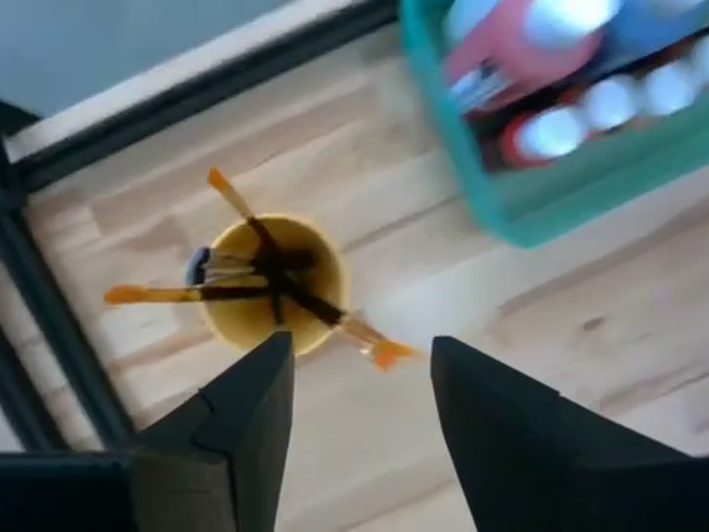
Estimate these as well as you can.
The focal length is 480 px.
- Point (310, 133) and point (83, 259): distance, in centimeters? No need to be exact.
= 20
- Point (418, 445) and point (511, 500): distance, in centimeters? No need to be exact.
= 34
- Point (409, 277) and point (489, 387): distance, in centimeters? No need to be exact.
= 30
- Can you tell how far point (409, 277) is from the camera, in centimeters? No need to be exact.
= 38
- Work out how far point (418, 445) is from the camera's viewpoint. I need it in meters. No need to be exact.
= 0.39
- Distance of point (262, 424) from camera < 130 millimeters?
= Yes.
